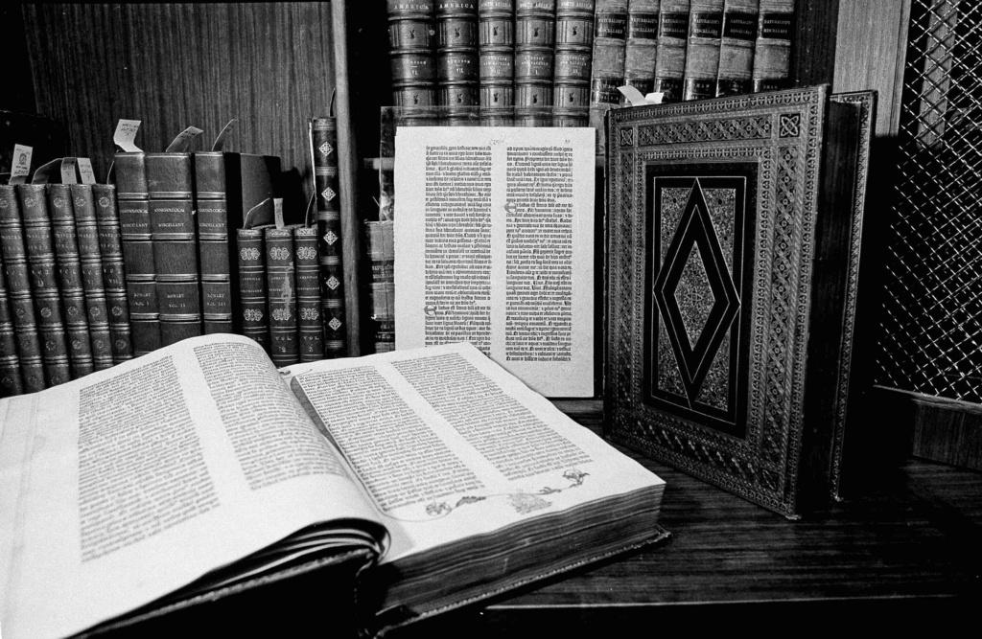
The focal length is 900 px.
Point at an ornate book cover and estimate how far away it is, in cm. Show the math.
Location: (732, 288)
Edge pixels: (732, 97), (735, 491)
Size in the image = √((735 - 732)² + (491 - 97)²) = 394 px
Real size ≈ 43.6 cm
Depth = focal length × real size / size in the image = 900 × 43.6 / 394 = 99.6 cm
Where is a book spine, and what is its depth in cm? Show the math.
Location: (330, 236)
Edge pixels: (322, 118), (336, 355)
Size in the image = √((336 - 322)² + (355 - 118)²) = 237 px
Real size ≈ 35.9 cm
Depth = focal length × real size / size in the image = 900 × 35.9 / 237 = 136.3 cm
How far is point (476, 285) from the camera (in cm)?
131.9
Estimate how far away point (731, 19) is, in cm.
128.3
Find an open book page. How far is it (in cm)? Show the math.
Location: (457, 444)
Edge pixels: (295, 391), (658, 485)
Size in the image = √((658 - 295)² + (485 - 391)²) = 375 px
Real size ≈ 41.5 cm
Depth = focal length × real size / size in the image = 900 × 41.5 / 375 = 99.6 cm
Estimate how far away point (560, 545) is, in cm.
88.3
